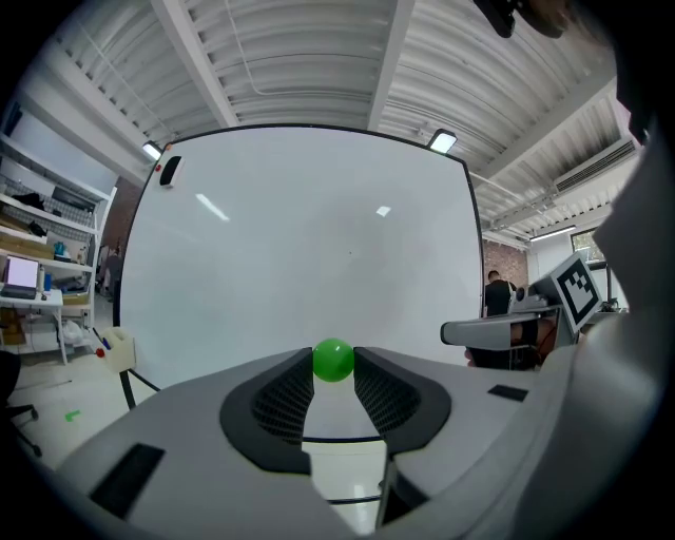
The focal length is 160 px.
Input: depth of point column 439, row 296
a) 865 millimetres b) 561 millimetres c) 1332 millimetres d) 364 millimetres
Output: d)
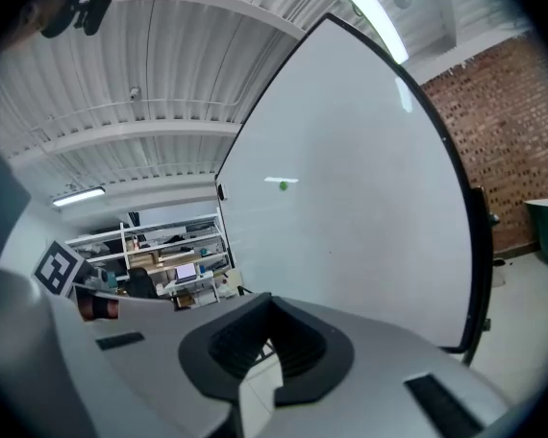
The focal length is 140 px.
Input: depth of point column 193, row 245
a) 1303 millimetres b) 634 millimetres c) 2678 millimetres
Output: c)
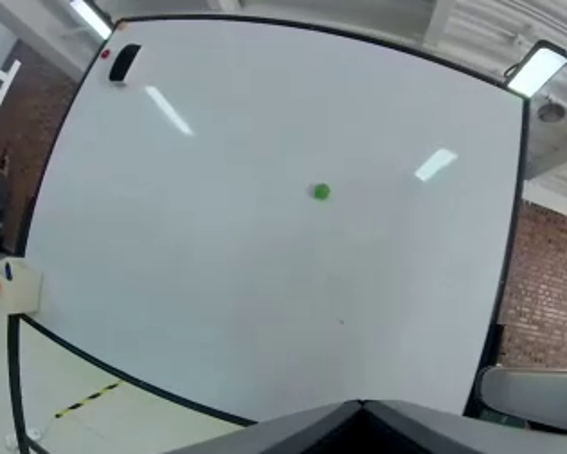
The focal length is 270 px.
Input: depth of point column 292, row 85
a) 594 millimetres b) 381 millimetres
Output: a)
